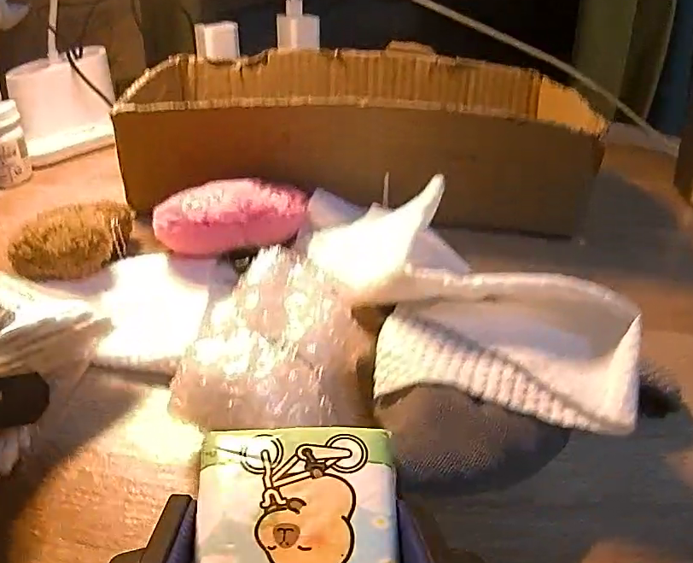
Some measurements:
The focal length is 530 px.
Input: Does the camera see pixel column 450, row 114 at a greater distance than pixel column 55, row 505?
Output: Yes.
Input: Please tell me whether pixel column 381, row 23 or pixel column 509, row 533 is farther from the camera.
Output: The more distant is pixel column 381, row 23.
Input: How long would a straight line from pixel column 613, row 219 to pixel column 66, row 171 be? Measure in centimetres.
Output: Estimated: 38.6 cm.
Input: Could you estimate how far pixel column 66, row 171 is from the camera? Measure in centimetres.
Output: About 35.2 cm from the camera.
